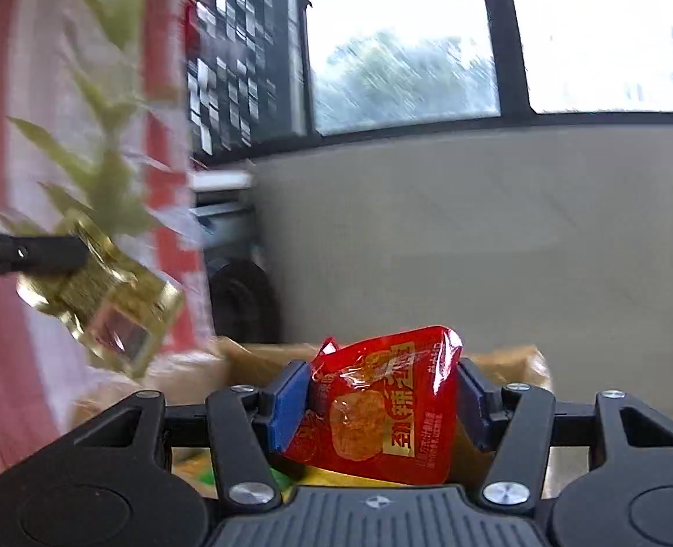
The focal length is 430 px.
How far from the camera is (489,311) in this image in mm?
1300

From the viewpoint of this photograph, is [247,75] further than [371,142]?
Yes

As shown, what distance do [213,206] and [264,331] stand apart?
1.424ft

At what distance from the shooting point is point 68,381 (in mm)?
577

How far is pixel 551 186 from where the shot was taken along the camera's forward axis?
1.161 meters

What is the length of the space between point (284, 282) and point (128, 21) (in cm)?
102.9

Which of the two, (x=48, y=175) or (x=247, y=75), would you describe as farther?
(x=247, y=75)

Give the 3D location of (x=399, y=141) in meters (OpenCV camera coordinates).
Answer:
(0.191, -0.413, 1.304)

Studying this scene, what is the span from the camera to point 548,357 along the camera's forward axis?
125.9 centimetres

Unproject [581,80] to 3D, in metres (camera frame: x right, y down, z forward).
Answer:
(0.802, -0.648, 1.177)

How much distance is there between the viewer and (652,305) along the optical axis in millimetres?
1103

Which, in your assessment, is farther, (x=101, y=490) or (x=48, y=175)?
(x=48, y=175)

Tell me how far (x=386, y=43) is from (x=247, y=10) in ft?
2.154

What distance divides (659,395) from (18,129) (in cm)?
180.4

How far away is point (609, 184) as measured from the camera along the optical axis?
3.582 ft

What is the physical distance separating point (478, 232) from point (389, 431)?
123.4 centimetres

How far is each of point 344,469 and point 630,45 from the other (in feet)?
5.269

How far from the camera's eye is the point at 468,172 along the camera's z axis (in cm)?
124.4

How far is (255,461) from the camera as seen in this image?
2.66 inches

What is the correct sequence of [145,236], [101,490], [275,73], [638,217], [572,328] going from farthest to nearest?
[275,73]
[572,328]
[638,217]
[145,236]
[101,490]

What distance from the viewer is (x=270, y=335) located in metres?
1.421

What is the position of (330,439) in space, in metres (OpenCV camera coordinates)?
(-0.002, 0.048, 0.121)

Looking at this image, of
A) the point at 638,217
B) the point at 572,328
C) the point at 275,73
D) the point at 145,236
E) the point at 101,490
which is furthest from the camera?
the point at 275,73
